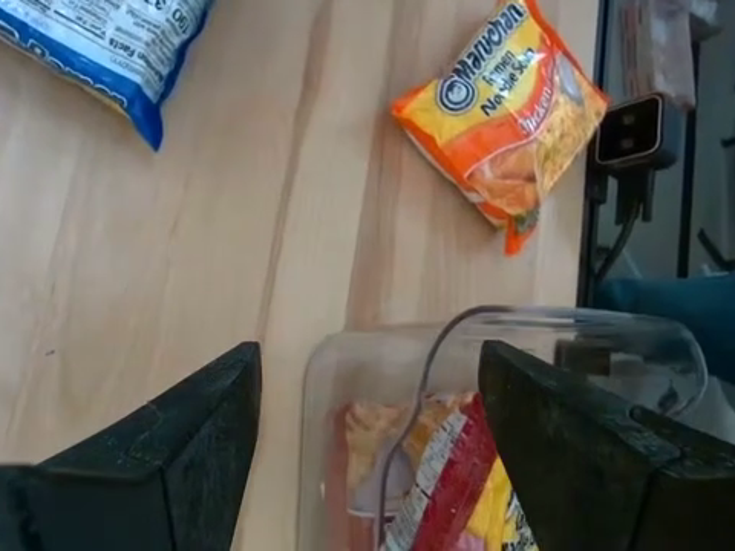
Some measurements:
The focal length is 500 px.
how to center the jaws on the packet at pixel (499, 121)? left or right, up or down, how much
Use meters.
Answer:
Right 0.085 m and up 0.045 m
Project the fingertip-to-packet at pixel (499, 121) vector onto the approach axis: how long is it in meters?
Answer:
Around 0.194 m
